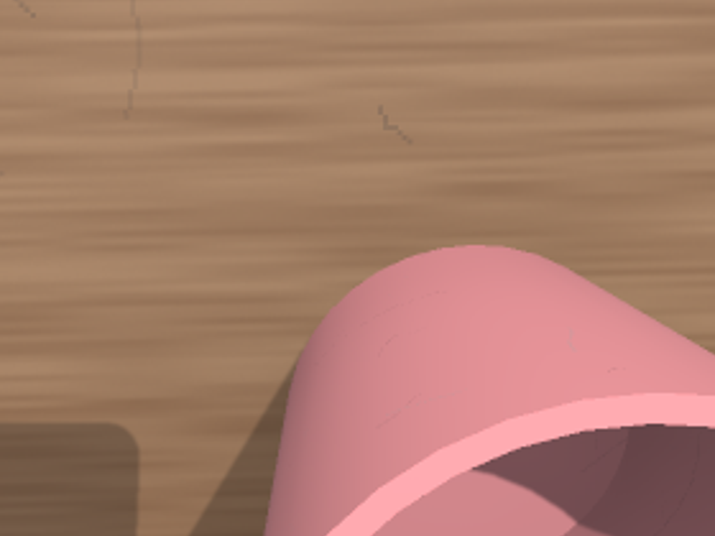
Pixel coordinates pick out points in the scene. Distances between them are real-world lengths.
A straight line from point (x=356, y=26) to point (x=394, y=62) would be 0.007 m long.
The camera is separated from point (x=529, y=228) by 0.210 m.
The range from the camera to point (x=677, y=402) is 0.132 m.
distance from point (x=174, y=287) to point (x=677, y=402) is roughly 0.093 m
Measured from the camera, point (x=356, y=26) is 0.198 m away.
